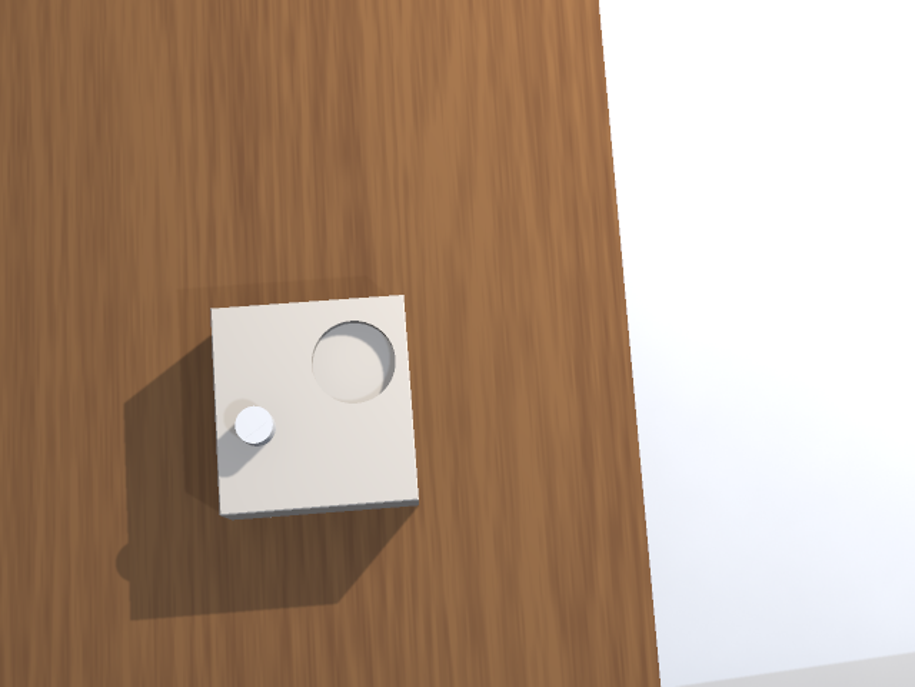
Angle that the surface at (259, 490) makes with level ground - 0°
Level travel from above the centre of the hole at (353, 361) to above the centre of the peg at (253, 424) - 4.7 centimeters
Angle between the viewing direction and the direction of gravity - 11°
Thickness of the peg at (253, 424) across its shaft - 1.5 centimeters
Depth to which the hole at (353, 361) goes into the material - 0.5 centimeters
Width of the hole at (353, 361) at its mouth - 3.4 centimeters
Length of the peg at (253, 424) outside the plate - 1.1 centimeters
